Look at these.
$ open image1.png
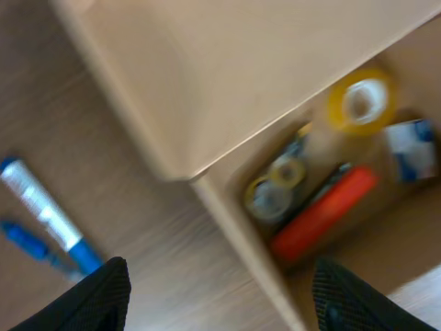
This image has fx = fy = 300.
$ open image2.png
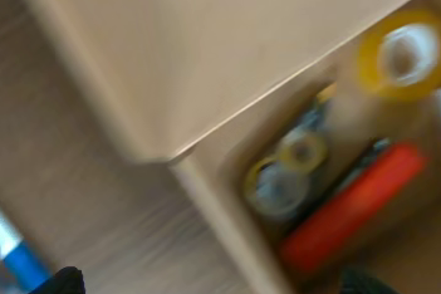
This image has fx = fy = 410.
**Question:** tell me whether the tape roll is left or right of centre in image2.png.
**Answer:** right

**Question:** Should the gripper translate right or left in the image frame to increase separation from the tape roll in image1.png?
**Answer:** left

